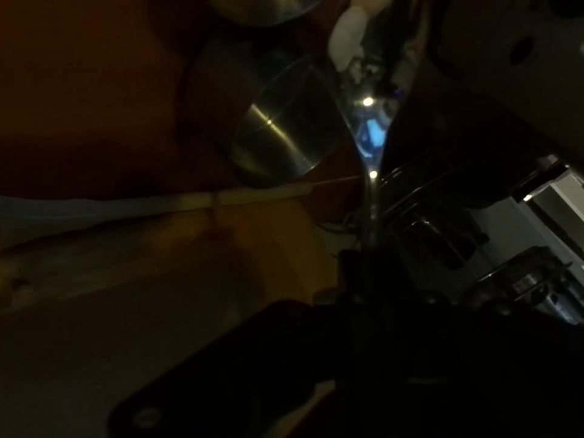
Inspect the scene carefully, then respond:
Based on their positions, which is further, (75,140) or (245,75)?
(75,140)

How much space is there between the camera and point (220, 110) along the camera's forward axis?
0.195m

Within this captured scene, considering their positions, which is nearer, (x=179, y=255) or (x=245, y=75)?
(x=245, y=75)

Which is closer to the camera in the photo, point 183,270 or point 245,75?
point 245,75

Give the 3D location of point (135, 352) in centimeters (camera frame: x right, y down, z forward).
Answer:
(-9.4, 8.0, 26.8)

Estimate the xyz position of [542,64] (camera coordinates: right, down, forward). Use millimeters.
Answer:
(132, -82, 236)

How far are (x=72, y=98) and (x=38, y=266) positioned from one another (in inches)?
4.53

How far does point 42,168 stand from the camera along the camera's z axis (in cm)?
22.8

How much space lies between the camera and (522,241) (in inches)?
26.36

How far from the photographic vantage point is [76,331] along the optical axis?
258mm

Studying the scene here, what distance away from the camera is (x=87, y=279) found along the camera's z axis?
276mm

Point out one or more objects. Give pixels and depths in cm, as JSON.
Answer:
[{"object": "spoon", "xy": [372, 131], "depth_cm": 14.3}]

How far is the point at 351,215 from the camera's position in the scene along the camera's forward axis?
1.728 feet

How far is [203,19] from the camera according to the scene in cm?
20.0

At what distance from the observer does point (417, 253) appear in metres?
0.564

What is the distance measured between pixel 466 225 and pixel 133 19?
49.3 cm

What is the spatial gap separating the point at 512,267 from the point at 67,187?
0.359 meters

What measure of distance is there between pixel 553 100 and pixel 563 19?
0.044m
